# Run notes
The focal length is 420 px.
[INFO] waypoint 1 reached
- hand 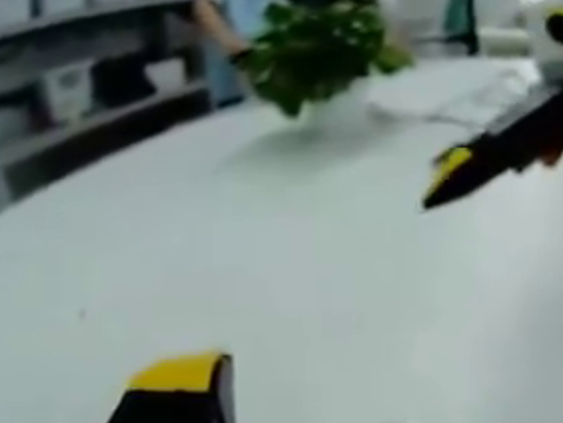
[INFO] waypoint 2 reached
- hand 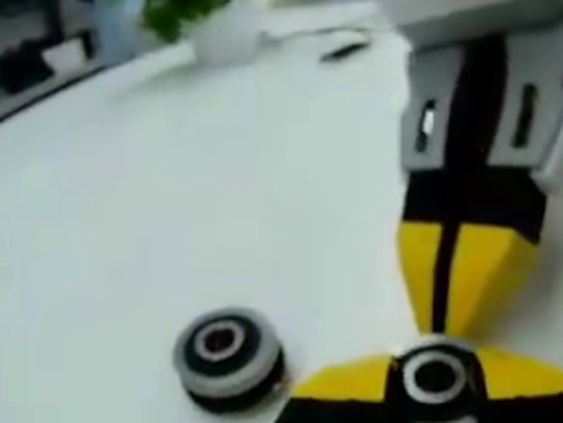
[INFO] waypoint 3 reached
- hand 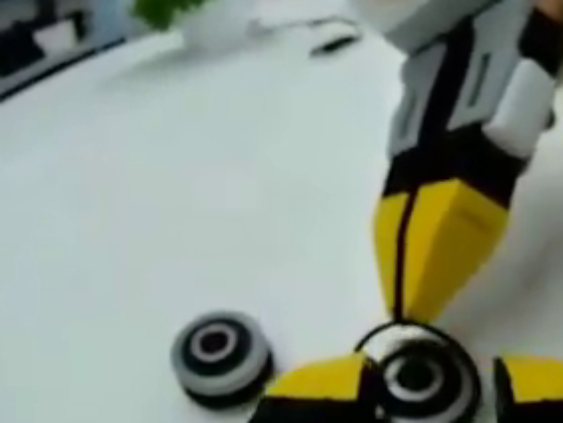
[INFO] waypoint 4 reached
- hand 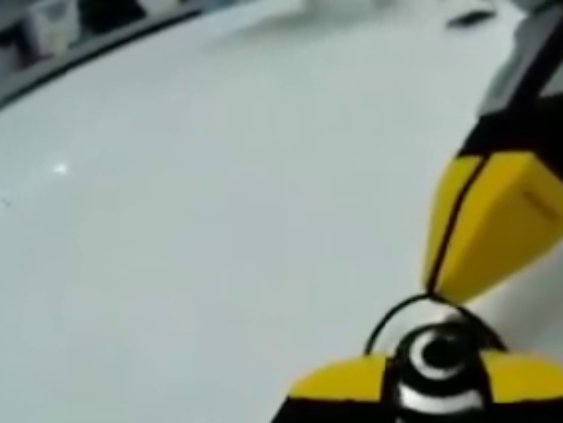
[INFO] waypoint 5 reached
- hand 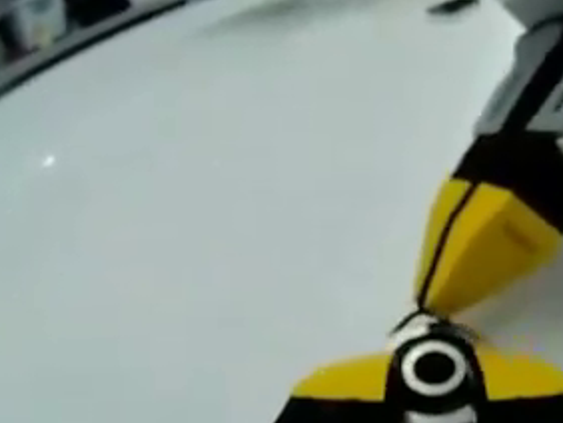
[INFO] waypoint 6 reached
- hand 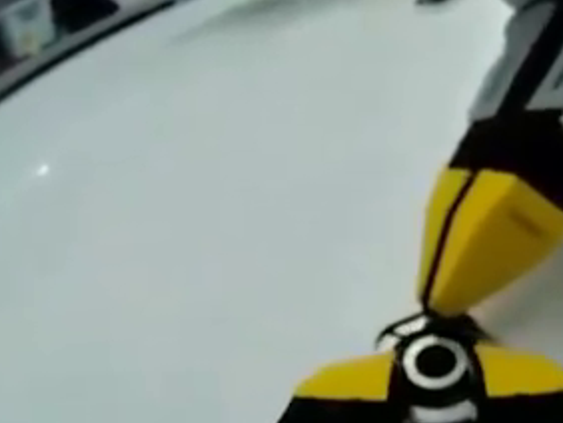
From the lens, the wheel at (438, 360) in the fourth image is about 12.0 centimeters away.
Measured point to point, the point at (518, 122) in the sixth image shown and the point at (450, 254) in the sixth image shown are 4.5 centimeters apart.
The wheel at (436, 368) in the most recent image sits 11.6 centimeters from the camera.
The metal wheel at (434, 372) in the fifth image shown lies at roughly 11.5 centimeters from the camera.
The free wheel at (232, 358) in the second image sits 14.4 centimeters from the camera.
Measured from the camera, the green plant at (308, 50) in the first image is 77.8 centimeters away.
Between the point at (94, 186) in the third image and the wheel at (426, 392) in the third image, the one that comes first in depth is the wheel at (426, 392) in the third image.
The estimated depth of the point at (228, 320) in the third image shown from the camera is 17.6 centimeters.
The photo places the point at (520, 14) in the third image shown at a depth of 12.6 centimeters.
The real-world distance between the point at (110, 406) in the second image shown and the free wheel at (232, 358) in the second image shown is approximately 6.8 centimeters.
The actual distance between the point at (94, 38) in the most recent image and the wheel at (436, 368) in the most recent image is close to 264.3 centimeters.
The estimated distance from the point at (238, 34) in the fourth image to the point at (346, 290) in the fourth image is 68.8 centimeters.
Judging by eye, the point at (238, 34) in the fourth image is 75.9 centimeters from the camera.
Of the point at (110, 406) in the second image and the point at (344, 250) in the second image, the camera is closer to the point at (110, 406) in the second image.
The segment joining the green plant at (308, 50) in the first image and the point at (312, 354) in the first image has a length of 59.6 centimeters.
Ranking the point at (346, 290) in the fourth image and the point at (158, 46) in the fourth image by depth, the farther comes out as the point at (158, 46) in the fourth image.
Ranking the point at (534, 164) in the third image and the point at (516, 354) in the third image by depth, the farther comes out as the point at (534, 164) in the third image.
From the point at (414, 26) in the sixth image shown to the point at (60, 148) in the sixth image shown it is 42.6 centimeters.
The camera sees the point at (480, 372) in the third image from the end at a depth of 10.3 centimeters.
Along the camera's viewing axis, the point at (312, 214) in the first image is 61.2 centimeters out.
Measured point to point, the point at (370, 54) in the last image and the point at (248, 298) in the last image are 29.8 centimeters apart.
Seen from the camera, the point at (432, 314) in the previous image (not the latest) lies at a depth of 13.0 centimeters.
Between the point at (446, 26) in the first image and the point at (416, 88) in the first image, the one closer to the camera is the point at (416, 88) in the first image.
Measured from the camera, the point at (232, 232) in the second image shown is 25.5 centimeters away.
